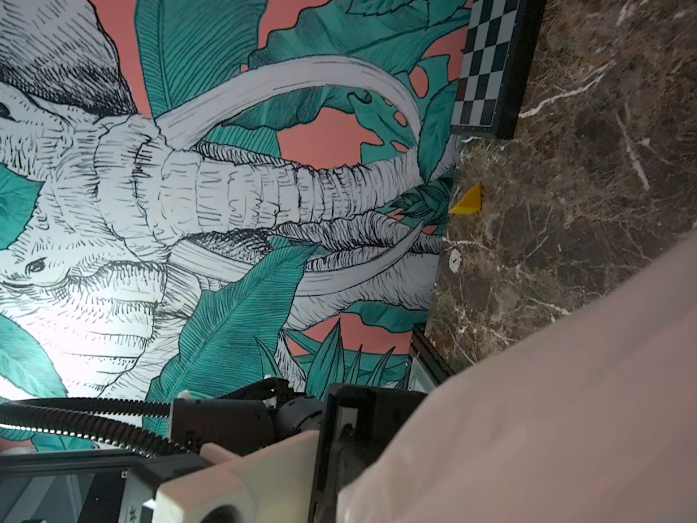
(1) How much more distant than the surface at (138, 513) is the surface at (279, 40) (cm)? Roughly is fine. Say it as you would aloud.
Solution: fifty centimetres
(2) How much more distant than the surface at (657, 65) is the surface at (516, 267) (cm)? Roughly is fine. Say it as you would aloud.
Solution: sixteen centimetres
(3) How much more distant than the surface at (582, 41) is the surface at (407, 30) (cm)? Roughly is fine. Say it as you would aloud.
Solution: twenty-two centimetres
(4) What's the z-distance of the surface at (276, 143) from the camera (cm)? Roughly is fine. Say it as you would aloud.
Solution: sixty-seven centimetres
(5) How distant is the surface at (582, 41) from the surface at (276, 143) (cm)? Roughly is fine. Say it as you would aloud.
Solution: forty-four centimetres
